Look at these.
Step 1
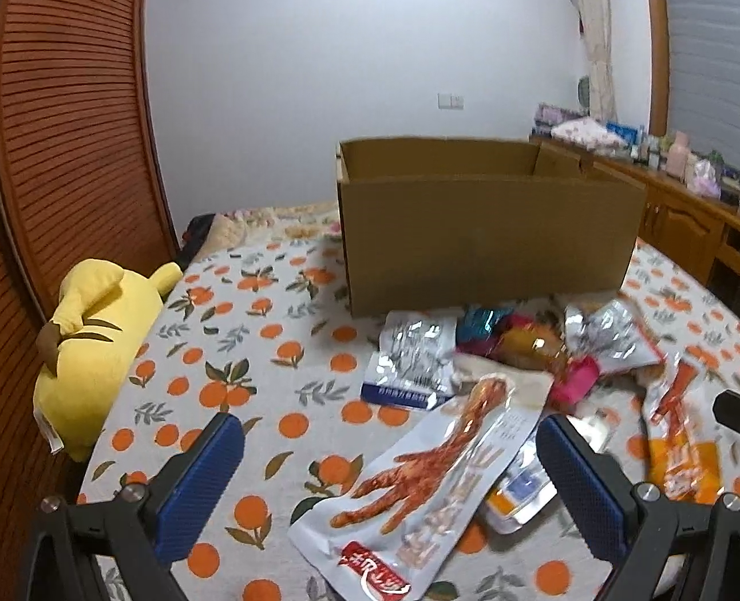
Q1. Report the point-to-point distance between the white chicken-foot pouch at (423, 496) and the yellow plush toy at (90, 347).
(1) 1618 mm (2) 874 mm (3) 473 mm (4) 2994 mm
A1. (3) 473 mm

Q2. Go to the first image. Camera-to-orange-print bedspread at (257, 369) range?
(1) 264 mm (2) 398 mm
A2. (1) 264 mm

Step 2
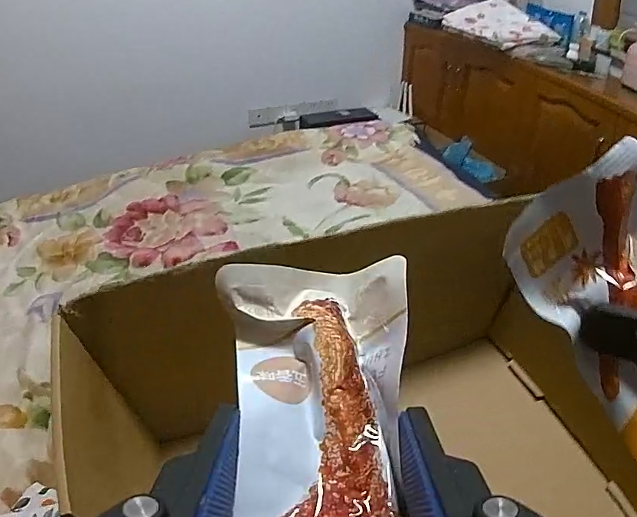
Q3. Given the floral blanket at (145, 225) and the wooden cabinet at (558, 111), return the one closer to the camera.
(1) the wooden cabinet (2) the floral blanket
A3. (2) the floral blanket

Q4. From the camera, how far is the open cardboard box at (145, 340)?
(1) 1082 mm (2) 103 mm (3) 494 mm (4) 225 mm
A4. (4) 225 mm

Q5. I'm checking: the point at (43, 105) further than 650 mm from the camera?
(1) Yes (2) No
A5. (1) Yes

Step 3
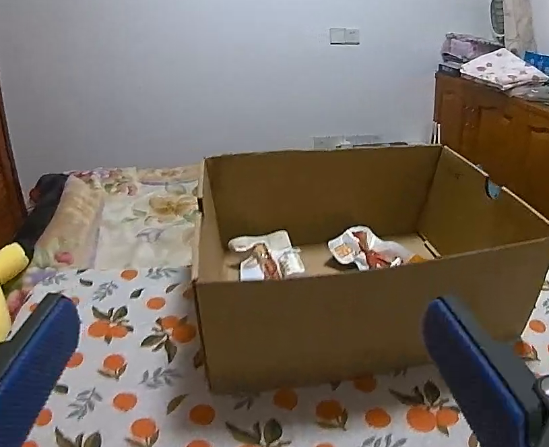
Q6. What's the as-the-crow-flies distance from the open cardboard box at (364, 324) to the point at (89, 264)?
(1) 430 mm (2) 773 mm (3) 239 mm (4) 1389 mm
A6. (2) 773 mm

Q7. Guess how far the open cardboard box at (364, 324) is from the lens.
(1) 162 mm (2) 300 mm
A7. (2) 300 mm

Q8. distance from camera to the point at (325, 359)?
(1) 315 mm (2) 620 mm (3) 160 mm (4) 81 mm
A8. (1) 315 mm

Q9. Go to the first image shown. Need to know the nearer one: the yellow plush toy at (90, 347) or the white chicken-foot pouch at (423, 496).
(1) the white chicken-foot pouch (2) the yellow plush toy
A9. (1) the white chicken-foot pouch

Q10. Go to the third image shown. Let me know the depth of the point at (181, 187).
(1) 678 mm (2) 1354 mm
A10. (2) 1354 mm

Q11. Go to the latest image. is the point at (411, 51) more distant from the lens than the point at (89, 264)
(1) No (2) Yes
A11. (2) Yes

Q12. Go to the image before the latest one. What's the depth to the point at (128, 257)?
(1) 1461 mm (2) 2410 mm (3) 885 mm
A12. (3) 885 mm

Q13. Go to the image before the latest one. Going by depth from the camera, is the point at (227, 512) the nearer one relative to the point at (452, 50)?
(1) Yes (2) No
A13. (1) Yes

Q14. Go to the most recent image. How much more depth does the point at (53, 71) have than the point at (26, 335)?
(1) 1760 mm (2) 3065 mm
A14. (1) 1760 mm

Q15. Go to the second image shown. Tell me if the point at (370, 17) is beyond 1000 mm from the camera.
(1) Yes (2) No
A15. (1) Yes

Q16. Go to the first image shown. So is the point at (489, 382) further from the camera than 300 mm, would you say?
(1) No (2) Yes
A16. (1) No

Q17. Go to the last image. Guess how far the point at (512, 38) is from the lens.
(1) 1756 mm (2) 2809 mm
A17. (1) 1756 mm

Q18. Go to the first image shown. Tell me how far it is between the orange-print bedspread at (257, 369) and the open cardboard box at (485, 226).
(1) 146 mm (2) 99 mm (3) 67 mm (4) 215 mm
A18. (4) 215 mm

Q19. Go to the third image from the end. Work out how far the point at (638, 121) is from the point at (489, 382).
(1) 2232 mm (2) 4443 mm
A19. (1) 2232 mm

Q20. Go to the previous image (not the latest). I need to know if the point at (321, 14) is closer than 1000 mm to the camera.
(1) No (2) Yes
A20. (1) No

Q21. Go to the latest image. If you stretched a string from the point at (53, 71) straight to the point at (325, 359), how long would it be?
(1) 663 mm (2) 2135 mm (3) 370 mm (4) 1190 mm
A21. (2) 2135 mm

